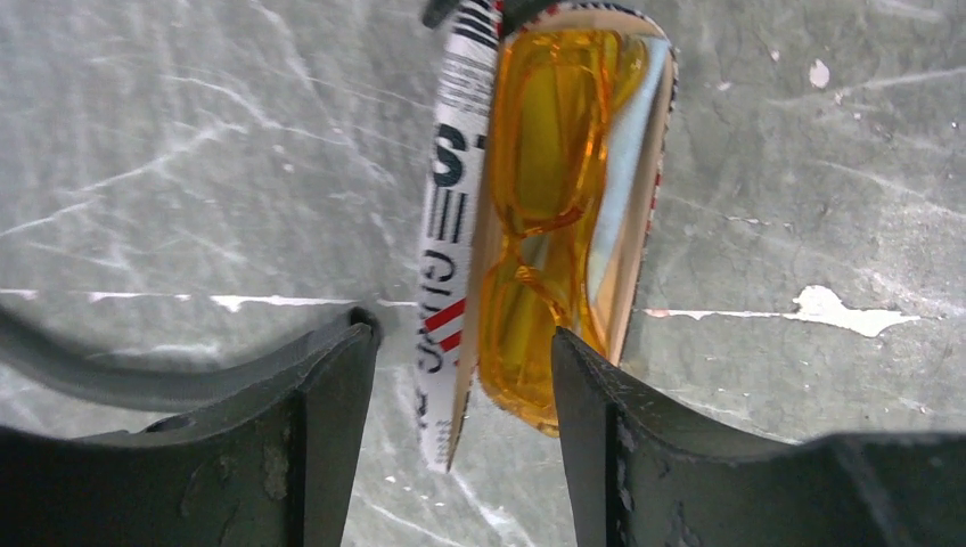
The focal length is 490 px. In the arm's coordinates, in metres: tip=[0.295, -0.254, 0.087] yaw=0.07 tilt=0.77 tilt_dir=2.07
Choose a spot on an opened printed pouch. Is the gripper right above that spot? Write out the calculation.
Opened printed pouch: at (456, 137)
Where the gripper would land: (461, 334)
Error right in the image ≈ 0.004 m
Error up in the image ≈ 0.057 m
Image right, in the arm's axes = (cos(yaw), sin(yaw)) = (cos(0.07), sin(0.07)) = (0.998, 0.070)
Image up, in the arm's axes = (-sin(yaw), cos(yaw)) = (-0.070, 0.998)
Move = error right × image right + error up × image up = 0.004 × (0.998, 0.070) + 0.057 × (-0.070, 0.998) = (0.000, 0.057) m
Goal = tip + move = (0.295, -0.254) + (0.000, 0.057) = (0.295, -0.197) m
Distance to move = √(0.000² + 0.057²) = 0.057 m
Lined up (within 0.02 m)? 0.057 ≥ 0.02, so no
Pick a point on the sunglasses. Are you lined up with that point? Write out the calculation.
Sunglasses: at (547, 171)
Where the gripper would land: (461, 334)
Error right in the image ≈ 0.010 m
Error up in the image ≈ 0.049 m
Image right, in the arm's axes = (cos(yaw), sin(yaw)) = (cos(0.07), sin(0.07)) = (0.998, 0.070)
Image up, in the arm's axes = (-sin(yaw), cos(yaw)) = (-0.070, 0.998)
Move = error right × image right + error up × image up = 0.010 × (0.998, 0.070) + 0.049 × (-0.070, 0.998) = (0.007, 0.050) m
Goal = tip + move = (0.295, -0.254) + (0.007, 0.050) = (0.302, -0.204) m
Distance to move = √(0.007² + 0.050²) = 0.050 m
Lined up (within 0.02 m)? 0.050 ≥ 0.02, so no
